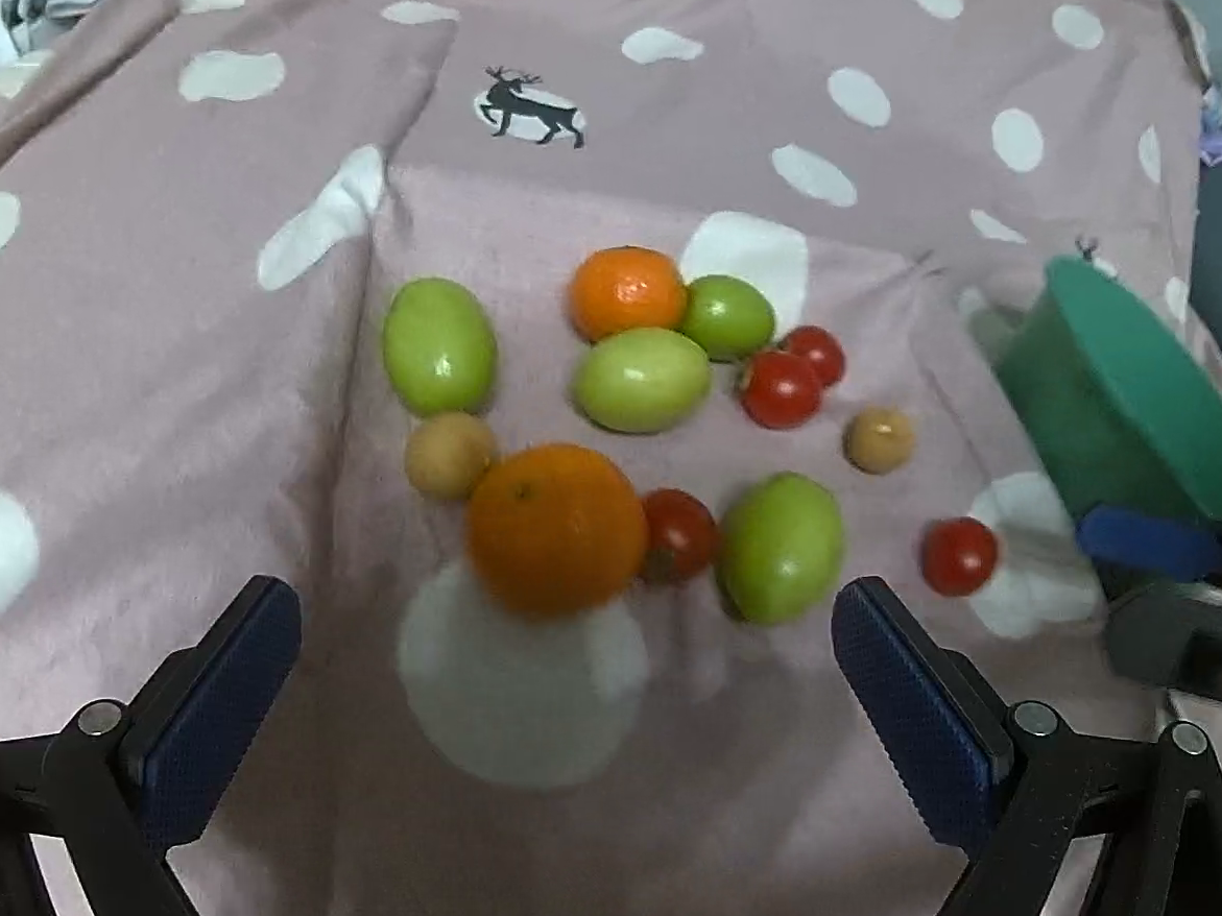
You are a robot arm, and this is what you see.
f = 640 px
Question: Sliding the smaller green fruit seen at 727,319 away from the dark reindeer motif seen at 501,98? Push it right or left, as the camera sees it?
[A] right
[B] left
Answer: A

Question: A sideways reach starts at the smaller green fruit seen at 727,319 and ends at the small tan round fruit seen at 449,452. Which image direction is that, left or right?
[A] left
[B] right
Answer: A

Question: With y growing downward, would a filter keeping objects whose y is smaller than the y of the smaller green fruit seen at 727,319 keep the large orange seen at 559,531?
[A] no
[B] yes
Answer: A

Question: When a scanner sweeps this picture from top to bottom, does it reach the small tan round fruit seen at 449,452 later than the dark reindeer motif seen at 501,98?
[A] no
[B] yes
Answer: B

